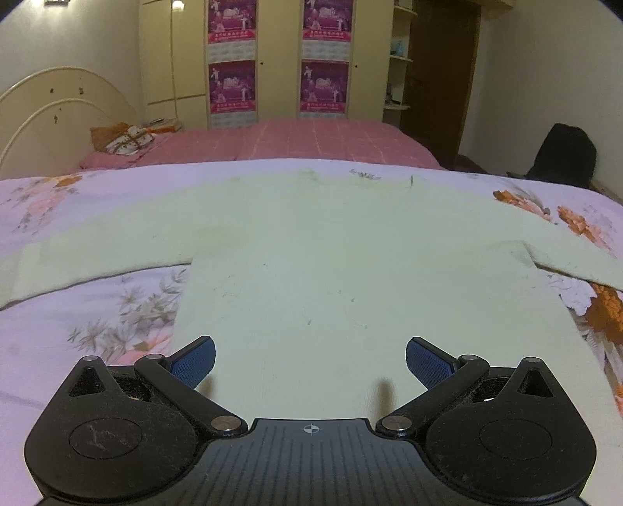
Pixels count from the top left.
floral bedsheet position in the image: (78, 318)
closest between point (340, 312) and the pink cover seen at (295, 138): point (340, 312)
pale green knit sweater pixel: (311, 265)
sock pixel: not in the image
